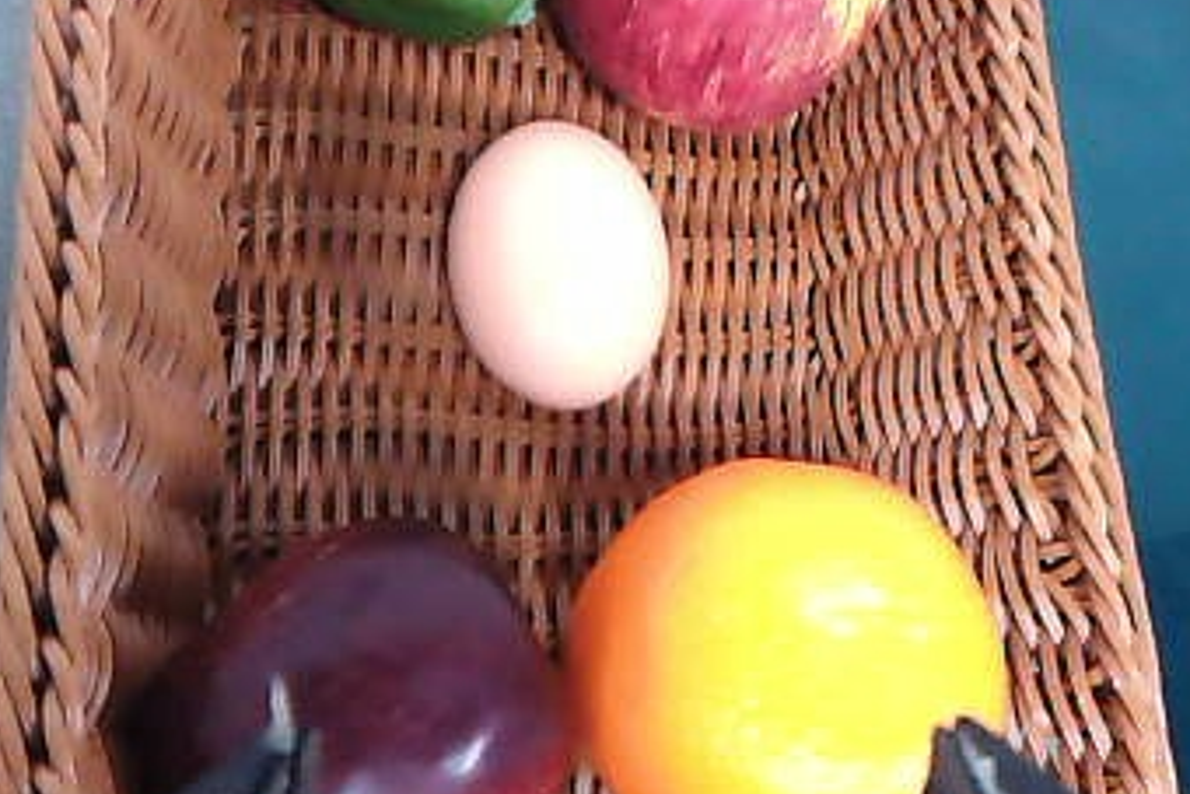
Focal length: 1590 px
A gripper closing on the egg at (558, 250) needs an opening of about 4.2 centimeters.
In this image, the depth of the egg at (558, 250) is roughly 29.7 centimeters.
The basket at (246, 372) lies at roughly 30.9 centimeters from the camera.
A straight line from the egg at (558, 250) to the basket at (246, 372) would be 6.6 centimeters long.
